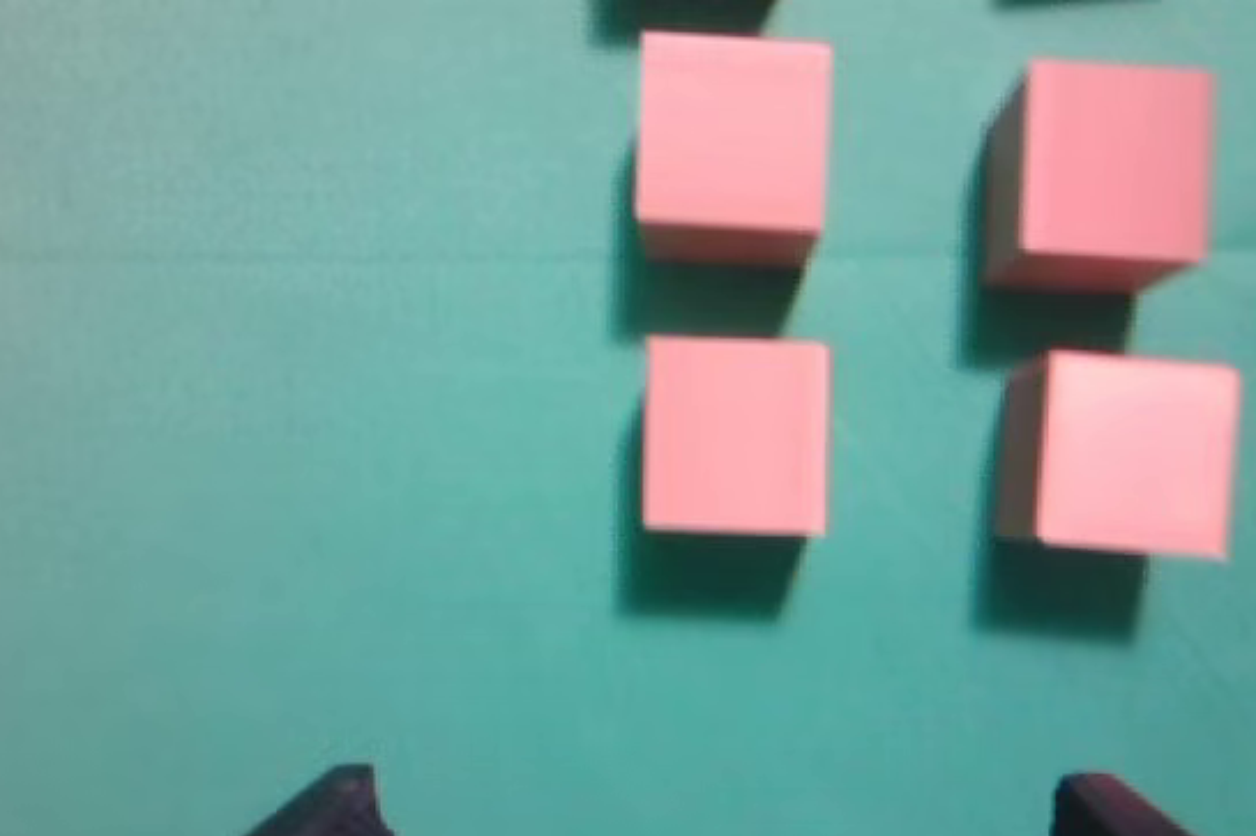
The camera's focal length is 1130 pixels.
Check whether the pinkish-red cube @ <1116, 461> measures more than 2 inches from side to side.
no
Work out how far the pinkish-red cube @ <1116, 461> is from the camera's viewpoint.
18.1 centimetres
